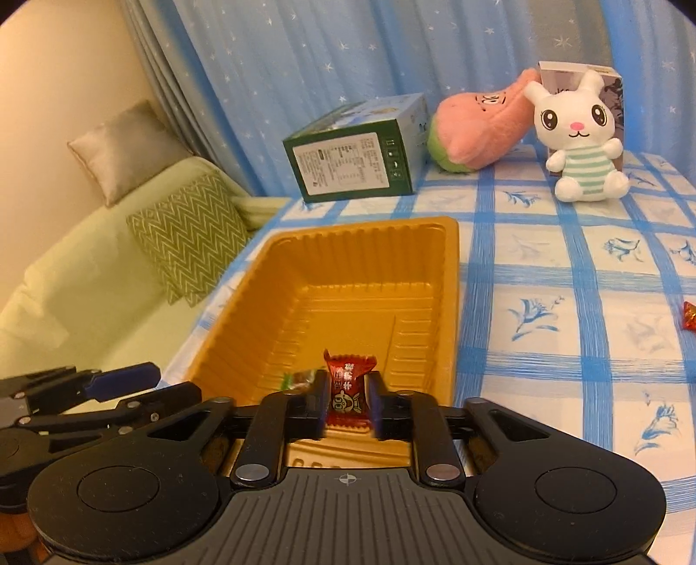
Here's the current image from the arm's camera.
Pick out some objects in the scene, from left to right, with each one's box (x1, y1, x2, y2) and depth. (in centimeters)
light green sofa: [0, 157, 287, 378], 95.5 cm
beige pillow: [68, 101, 191, 207], 100.1 cm
green patterned pillow: [127, 174, 248, 306], 105.5 cm
yellow plastic tray: [187, 217, 459, 467], 35.1 cm
green cardboard box: [283, 94, 429, 203], 45.2 cm
pink peach plush toy: [428, 69, 540, 173], 42.1 cm
white rabbit plush toy: [524, 70, 630, 202], 29.5 cm

